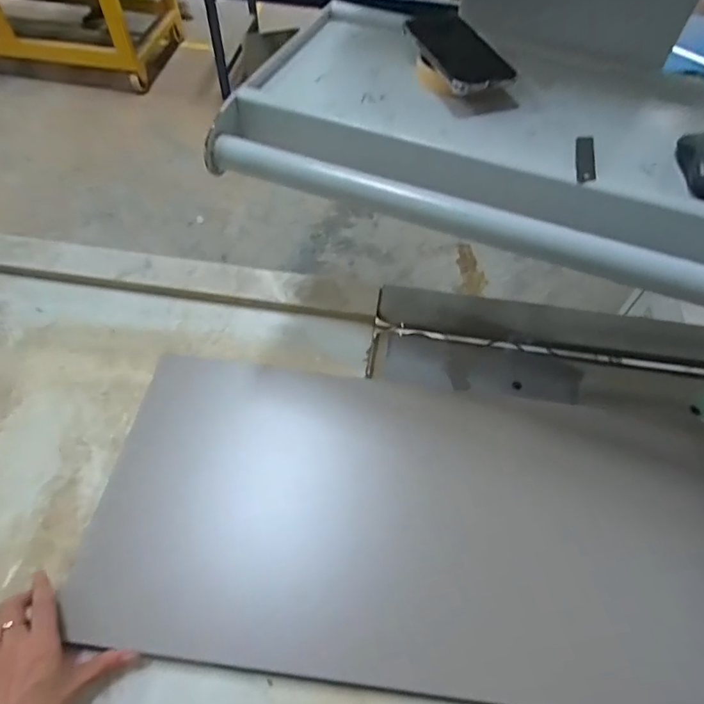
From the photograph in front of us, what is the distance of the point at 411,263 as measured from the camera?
88.84 inches

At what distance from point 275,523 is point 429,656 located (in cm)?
24.1

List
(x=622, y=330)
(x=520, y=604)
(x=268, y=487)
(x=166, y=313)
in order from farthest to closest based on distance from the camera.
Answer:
(x=622, y=330) > (x=166, y=313) > (x=268, y=487) > (x=520, y=604)

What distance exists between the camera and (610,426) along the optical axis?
1.954 feet

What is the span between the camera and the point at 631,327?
0.920 m

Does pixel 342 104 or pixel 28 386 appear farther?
pixel 28 386

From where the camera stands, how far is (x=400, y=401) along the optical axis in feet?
2.067

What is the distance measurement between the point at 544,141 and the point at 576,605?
1.623ft

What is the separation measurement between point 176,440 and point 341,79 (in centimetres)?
46.3

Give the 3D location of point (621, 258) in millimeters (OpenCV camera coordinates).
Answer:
(235, -79, 422)

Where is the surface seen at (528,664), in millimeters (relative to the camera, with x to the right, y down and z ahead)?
(195, 346, 493)

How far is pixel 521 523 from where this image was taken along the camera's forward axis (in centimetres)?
55.3

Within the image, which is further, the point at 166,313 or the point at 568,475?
the point at 166,313

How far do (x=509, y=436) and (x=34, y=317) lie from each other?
2.192 ft

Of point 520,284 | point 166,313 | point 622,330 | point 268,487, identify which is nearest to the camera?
point 268,487

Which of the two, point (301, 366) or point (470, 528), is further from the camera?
point (301, 366)

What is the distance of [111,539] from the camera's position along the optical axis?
50.5 centimetres

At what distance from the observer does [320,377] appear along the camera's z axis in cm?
65.2

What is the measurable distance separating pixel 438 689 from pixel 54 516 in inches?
18.61

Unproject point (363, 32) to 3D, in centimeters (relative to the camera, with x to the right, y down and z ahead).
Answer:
(1.5, -39.4, 63.3)

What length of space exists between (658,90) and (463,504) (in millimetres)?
557

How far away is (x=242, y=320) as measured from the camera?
27.47 inches

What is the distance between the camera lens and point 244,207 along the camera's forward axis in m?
2.423
